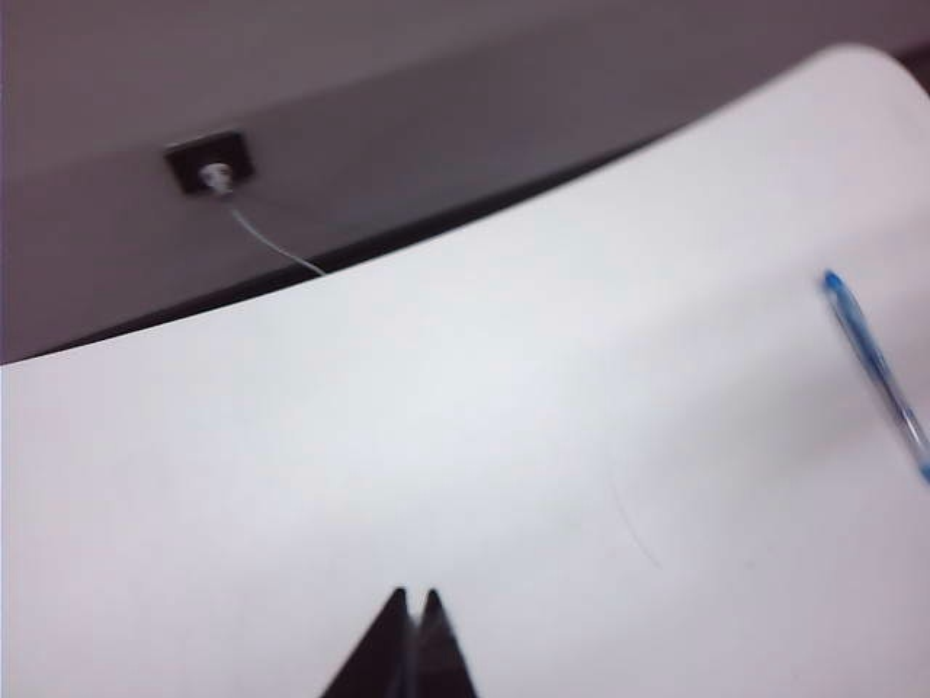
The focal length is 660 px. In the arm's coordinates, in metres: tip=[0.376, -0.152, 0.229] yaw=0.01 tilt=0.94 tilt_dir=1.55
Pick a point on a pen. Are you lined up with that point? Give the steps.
Pen: pixel (844, 304)
Spot straight below the gripper: (428, 645)
Offset right in the image ~ 0.265 m
Offset up in the image ~ 0.213 m
Image right, in the arm's axes = (cos(yaw), sin(yaw)) = (cos(0.01), sin(0.01)) = (1.000, 0.010)
Image up, in the arm's axes = (-sin(yaw), cos(yaw)) = (-0.010, 1.000)
Move = offset right * image right + offset up * image up = 0.265 * (1.000, 0.010) + 0.213 * (-0.010, 1.000) = (0.263, 0.216) m
Target = tip + move = (0.376, -0.152) + (0.263, 0.216) = (0.639, 0.064) m
Distance to move = sqrt(0.263**2 + 0.216**2) = 0.340 m
Lined up (within 0.02 m)? 0.340 >= 0.02, so no
